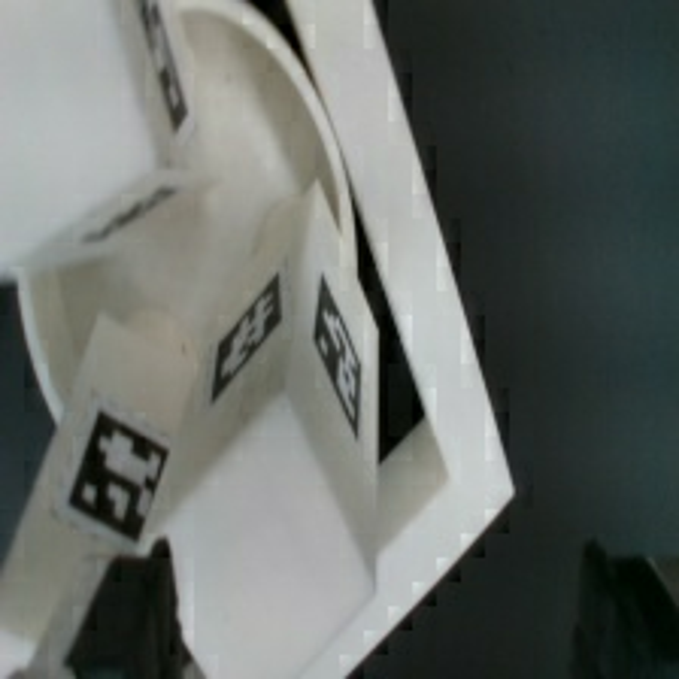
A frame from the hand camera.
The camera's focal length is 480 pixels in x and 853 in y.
**Question:** Which is at less depth: point (653, 322) or the tagged legs seen at (289, 334)?
**Answer:** the tagged legs seen at (289, 334)

**Question:** Estimate the distance from the camera to point (277, 531).
**Answer:** about 0.099 m

**Question:** Point (574, 453) or point (13, 31): which one is farther away from the camera?
**Answer:** point (574, 453)

**Question:** Distance from the tagged legs seen at (289, 334) to point (574, 453)?
**Answer:** about 0.173 m

**Question:** How far from the camera would you say point (268, 34) is?
**Answer:** about 0.141 m

**Question:** Estimate the camera's range to point (331, 192).
**Answer:** about 0.170 m

**Question:** need distance point (331, 192) to point (653, 322)
**Answer:** about 0.154 m

**Question:** Report the depth value at point (56, 192).
**Answer:** about 0.083 m

